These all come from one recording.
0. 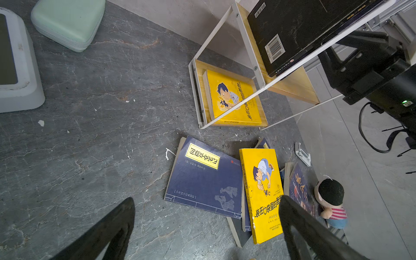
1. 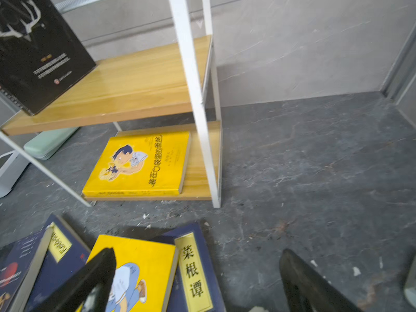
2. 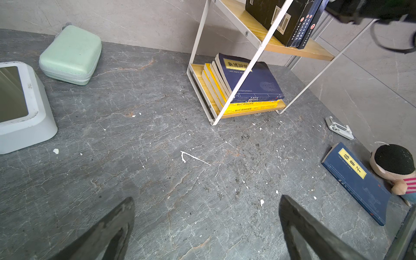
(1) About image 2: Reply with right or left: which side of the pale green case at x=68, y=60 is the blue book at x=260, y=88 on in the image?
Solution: right
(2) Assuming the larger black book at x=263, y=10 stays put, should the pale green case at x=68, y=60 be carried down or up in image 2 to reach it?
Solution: up
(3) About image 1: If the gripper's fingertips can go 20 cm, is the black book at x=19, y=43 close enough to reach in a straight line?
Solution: no
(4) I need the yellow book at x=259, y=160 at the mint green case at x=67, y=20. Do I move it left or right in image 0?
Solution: left
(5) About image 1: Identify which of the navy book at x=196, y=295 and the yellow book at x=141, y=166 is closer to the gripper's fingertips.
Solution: the navy book
